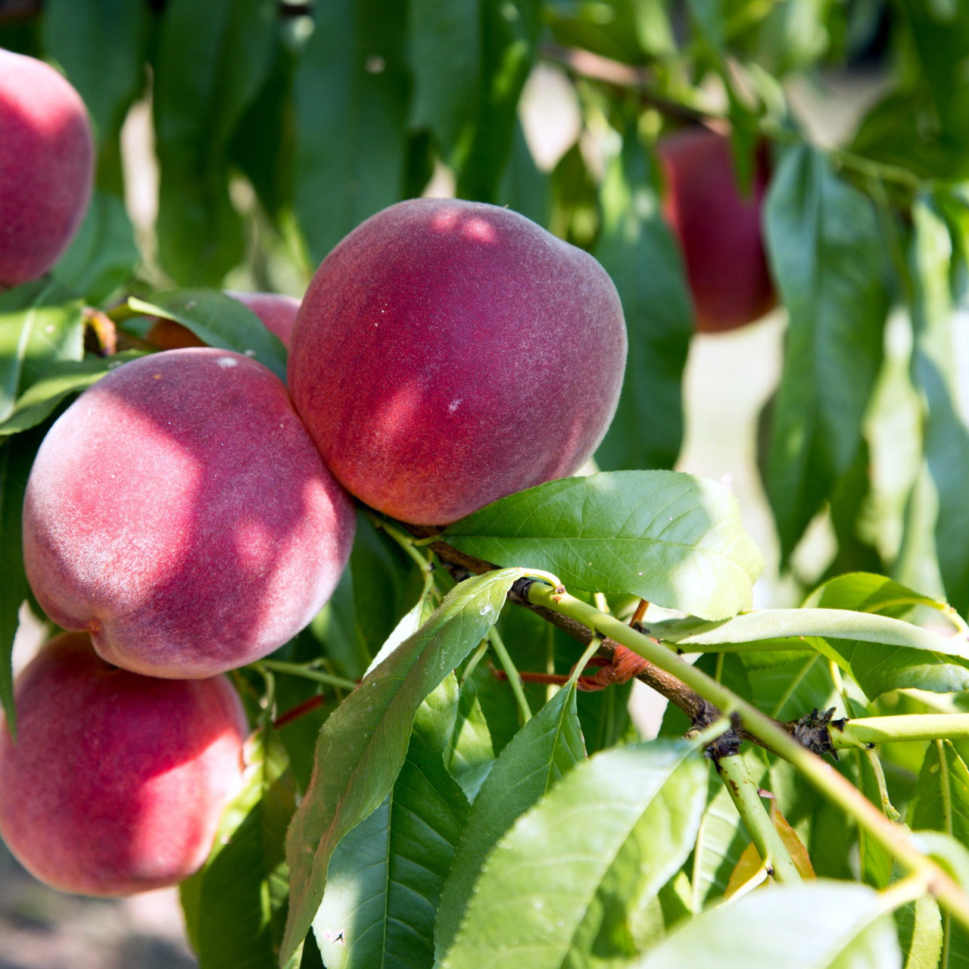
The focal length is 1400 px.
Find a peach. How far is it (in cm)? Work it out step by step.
Location: (453, 359)
Edges: (294, 403), (619, 313)
Span in pixels = √((619 - 294)² + (403 - 313)²) = 337 px
Real span ≈ 7.8 cm
Distance from the camera = focal length · real span / span in pixels = 1400 · 7.8 / 337 = 32.4 cm
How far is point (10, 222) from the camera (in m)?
0.401
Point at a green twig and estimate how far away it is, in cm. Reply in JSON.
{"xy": [801, 761], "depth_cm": 24.9}
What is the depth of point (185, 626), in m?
0.316
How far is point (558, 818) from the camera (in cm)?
25.5
